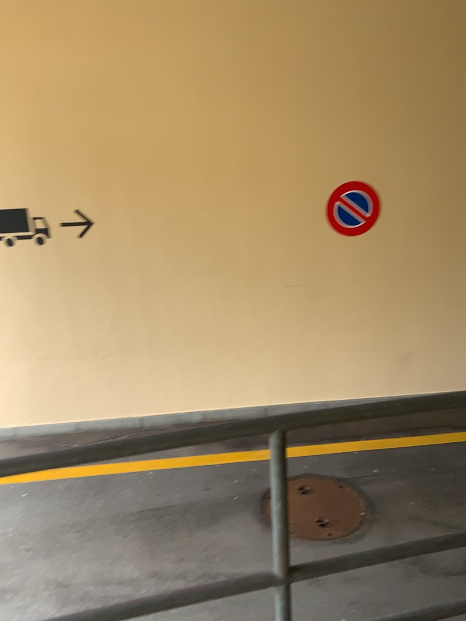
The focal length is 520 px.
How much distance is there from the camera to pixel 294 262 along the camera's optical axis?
4.86 m

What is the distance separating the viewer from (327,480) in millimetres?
4141

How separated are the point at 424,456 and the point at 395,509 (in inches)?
32.3

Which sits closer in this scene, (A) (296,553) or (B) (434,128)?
(A) (296,553)

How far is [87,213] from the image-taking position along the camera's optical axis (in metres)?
4.66

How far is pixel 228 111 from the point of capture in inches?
177

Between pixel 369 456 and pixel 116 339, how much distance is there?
2554 mm

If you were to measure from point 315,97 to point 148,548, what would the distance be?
383cm

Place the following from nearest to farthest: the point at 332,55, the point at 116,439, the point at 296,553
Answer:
1. the point at 116,439
2. the point at 296,553
3. the point at 332,55

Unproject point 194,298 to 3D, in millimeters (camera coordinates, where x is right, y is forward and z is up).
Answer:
(-361, 4918, 51)

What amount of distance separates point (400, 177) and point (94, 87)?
2.81m

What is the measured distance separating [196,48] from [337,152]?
1.51m

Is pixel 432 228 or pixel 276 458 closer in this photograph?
pixel 276 458

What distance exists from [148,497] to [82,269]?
212 centimetres

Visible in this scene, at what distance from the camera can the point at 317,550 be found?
11.1 feet

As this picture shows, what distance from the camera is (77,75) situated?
4.36m

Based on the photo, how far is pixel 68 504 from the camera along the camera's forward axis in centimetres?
402

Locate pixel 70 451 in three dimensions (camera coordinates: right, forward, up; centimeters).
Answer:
(-36, 116, -33)

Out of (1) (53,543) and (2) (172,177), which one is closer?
(1) (53,543)

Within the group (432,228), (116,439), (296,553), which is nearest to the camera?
(116,439)

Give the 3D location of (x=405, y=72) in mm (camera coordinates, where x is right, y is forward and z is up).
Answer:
(1502, 4465, 2002)

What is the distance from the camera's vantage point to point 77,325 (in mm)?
4934

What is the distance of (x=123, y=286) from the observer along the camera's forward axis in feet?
15.9
